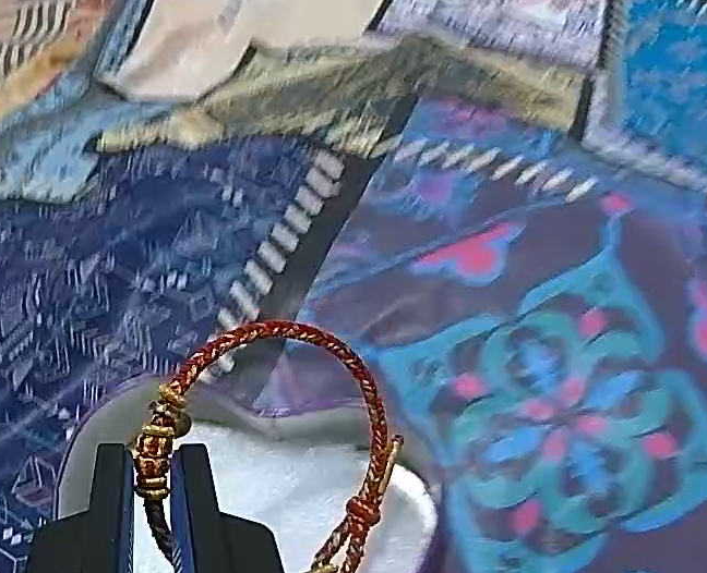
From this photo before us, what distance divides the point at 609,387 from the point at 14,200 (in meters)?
0.289

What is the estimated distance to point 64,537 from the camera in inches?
3.23

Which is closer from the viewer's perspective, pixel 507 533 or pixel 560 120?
pixel 507 533

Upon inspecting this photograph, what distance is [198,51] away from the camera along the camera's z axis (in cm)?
43.6

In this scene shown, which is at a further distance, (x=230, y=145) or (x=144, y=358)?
(x=230, y=145)

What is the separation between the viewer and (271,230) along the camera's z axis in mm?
241

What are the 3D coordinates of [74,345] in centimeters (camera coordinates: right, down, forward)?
(-9.4, 2.0, 21.5)

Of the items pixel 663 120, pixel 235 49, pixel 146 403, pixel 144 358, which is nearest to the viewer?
pixel 146 403

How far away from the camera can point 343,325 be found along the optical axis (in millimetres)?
214

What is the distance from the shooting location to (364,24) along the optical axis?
45.9cm

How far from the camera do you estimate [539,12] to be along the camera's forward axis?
0.453 m

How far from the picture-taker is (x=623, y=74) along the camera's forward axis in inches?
16.01

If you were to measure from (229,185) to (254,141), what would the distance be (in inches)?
1.05

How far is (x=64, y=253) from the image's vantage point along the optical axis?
246 millimetres

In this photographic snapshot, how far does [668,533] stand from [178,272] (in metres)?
0.181

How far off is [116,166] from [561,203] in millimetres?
199

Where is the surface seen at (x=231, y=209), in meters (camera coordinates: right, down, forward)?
(-0.045, -0.029, 0.247)
